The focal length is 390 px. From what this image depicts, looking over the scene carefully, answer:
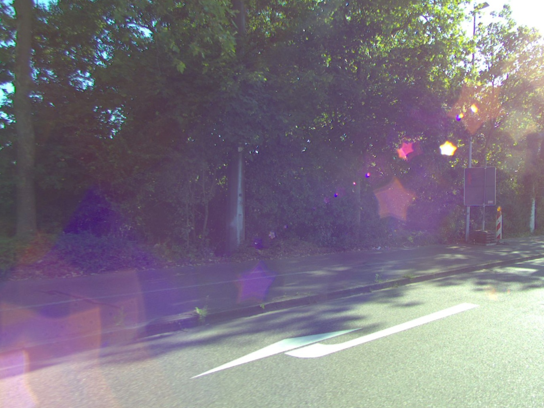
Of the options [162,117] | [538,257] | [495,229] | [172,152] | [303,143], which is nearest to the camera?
[162,117]

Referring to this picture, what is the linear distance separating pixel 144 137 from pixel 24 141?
221cm

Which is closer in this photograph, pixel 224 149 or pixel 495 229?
pixel 224 149

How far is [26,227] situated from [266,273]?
4854 mm

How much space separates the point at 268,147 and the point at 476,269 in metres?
6.35

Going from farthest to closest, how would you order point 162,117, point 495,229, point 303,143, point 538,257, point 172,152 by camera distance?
point 495,229
point 538,257
point 303,143
point 172,152
point 162,117

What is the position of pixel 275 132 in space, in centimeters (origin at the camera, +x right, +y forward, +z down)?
(10, 935, -163)

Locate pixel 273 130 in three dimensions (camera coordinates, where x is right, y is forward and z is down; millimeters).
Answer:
(51, 9382, -1696)

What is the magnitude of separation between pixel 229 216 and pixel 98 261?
352 centimetres

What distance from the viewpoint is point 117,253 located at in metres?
8.46

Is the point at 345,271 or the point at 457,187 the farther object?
the point at 457,187

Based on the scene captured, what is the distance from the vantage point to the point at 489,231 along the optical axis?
15.8 m

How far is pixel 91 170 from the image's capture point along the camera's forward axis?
8388 millimetres

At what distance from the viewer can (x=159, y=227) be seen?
11.9 meters

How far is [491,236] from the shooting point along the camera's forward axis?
52.7 ft

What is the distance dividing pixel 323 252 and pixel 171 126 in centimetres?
565

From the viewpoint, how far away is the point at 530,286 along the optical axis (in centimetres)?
766

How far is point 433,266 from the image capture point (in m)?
9.56

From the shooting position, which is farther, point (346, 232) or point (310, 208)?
point (346, 232)

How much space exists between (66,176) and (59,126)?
1.04 meters

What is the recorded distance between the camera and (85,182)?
8329 mm

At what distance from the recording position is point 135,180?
33.9 ft

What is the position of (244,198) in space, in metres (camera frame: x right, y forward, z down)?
(-0.75, 10.68, -0.15)
